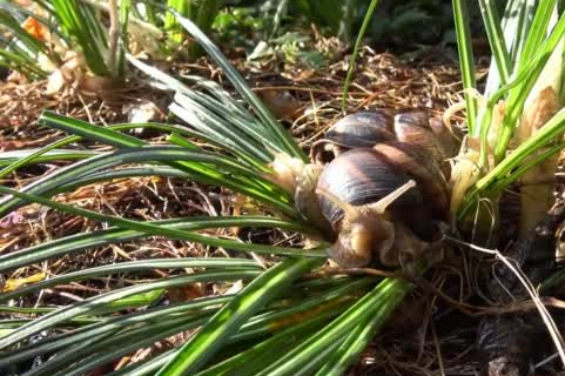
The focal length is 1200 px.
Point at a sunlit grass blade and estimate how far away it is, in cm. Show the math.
Position in the image: (246, 92)
Opposite edges: (177, 14), (303, 160)
Size in the image = sqrt((303 - 177)^2 + (160 - 14)^2) = 193 px
Physical size ≈ 8.5 cm
Depth = focal length * physical size / size in the image = 1200 * 8.5 / 193 = 52.8 cm
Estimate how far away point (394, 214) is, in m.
0.481
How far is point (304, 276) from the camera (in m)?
0.489
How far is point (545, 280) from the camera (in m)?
0.493
